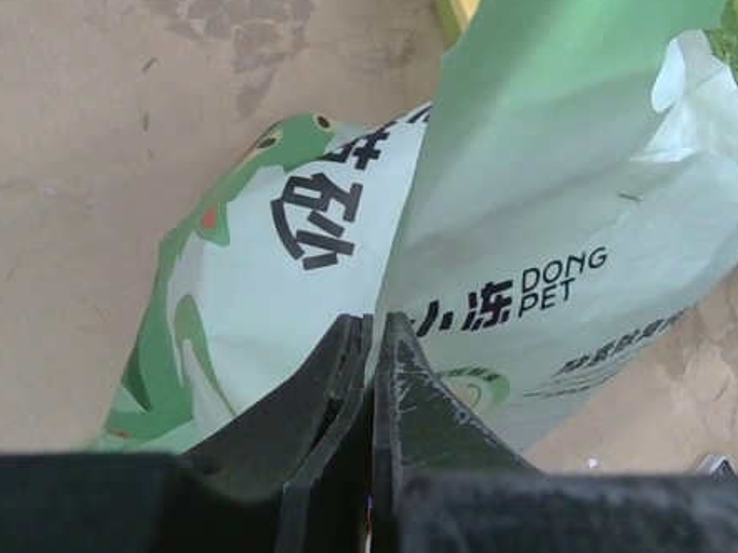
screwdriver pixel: no screwdriver in view
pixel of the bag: column 563, row 187
